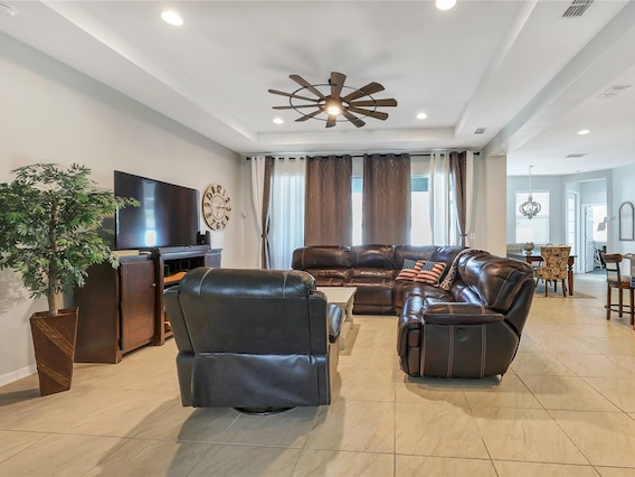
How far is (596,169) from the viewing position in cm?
859

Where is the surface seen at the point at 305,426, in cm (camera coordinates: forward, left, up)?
(208, 7, -113)

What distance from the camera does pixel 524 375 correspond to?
2.79 meters

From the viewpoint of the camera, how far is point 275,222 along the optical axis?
6.79 meters

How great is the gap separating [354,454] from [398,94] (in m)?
3.97

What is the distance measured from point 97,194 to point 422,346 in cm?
283

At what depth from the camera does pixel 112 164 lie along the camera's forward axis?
12.2ft

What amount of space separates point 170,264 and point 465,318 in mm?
3569

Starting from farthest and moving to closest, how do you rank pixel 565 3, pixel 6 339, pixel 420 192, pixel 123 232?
pixel 420 192 → pixel 123 232 → pixel 6 339 → pixel 565 3

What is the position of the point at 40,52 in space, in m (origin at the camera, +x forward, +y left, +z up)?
(3.02, 2.38, 1.60)

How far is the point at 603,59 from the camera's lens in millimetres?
2686

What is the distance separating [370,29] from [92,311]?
352 centimetres

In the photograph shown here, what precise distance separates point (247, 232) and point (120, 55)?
4.17 m

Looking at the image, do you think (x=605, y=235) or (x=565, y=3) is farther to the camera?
(x=605, y=235)

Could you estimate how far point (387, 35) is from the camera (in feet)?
9.94

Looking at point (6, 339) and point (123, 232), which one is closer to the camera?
point (6, 339)

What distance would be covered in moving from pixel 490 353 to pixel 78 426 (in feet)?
9.21

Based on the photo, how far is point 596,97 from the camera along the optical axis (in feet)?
13.3

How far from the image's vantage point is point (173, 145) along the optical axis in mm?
4817

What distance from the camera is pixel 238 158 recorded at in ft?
22.7

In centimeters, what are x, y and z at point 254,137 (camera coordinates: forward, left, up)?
(601, 109, 175)

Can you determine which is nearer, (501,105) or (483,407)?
(483,407)

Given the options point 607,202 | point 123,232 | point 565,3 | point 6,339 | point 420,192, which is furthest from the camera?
point 607,202
